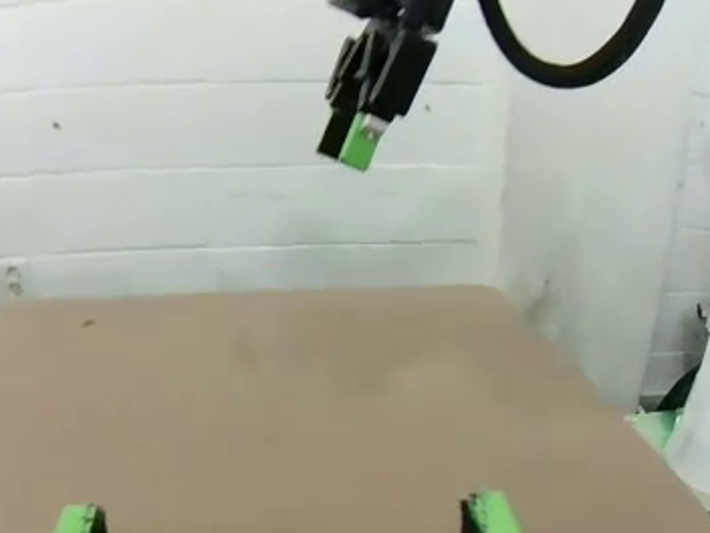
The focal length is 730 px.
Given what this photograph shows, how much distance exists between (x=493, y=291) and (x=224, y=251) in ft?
3.374

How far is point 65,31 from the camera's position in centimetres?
150.4

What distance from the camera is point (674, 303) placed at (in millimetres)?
2097

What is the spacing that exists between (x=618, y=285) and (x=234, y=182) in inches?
39.77

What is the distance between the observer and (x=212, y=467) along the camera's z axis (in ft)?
1.571

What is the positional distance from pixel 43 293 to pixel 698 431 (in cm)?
148.9

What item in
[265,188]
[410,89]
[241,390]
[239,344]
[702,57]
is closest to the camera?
[410,89]

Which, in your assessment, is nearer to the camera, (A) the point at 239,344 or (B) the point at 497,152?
(A) the point at 239,344

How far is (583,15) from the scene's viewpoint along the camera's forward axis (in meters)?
1.650

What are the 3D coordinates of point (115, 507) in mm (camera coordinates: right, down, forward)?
(-150, 153, 430)

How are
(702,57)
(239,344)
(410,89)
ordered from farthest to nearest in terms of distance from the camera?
(702,57) > (239,344) > (410,89)

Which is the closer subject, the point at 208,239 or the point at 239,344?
the point at 239,344

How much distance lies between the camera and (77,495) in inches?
17.11

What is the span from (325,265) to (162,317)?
1.091m

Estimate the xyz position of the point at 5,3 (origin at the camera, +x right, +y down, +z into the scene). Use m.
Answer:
(-0.771, -0.613, 1.453)

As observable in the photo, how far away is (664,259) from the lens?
72.90 inches

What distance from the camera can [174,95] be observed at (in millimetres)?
1602

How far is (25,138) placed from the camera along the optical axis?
5.107 ft

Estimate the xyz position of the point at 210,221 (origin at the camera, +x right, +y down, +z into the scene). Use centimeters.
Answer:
(-33.8, -10.9, 170.4)

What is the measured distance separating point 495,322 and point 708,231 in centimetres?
162.1

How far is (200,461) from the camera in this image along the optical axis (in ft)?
1.589

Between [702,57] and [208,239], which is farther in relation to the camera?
[702,57]

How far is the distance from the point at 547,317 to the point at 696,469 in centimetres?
114.5
